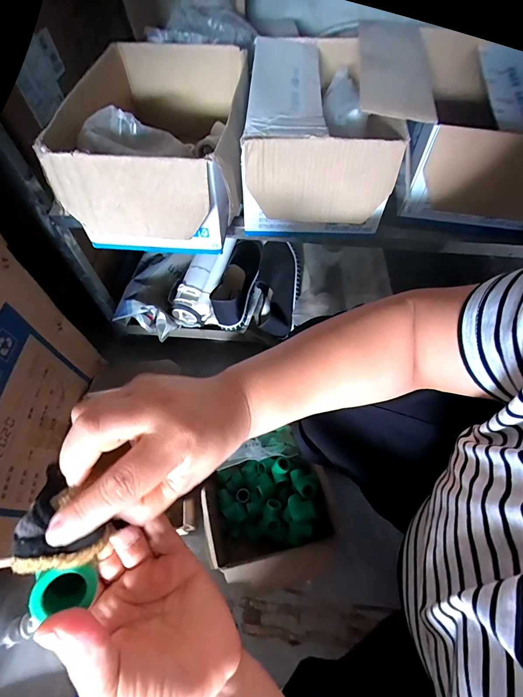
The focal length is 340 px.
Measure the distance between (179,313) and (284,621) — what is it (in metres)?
0.661

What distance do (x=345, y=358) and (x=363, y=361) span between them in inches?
0.59

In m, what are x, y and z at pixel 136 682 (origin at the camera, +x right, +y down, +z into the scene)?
(-0.063, 0.168, 0.172)

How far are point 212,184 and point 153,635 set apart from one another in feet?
1.401

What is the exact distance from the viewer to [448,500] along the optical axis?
0.891ft

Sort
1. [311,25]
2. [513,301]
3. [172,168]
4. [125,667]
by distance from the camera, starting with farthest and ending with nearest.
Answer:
[311,25] > [172,168] > [513,301] > [125,667]

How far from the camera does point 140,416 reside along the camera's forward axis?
0.616 feet

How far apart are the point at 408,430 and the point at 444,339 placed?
0.392 feet

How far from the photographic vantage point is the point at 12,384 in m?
0.536

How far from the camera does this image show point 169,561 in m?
0.231

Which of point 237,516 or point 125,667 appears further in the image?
point 237,516

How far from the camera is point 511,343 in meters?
0.221

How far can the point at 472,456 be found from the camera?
25.8cm

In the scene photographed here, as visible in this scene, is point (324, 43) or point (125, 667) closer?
point (125, 667)

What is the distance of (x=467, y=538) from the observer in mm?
242

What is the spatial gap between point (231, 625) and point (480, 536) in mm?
175

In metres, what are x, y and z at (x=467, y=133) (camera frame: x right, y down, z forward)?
(0.279, -0.292, 0.464)

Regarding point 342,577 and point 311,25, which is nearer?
point 342,577

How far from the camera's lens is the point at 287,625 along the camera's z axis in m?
0.605

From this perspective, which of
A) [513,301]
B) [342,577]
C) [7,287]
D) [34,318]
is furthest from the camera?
[342,577]

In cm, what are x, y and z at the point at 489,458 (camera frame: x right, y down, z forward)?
(16.0, 7.7, 23.9)

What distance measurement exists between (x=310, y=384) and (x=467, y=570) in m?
0.167

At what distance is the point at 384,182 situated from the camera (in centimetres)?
44.2
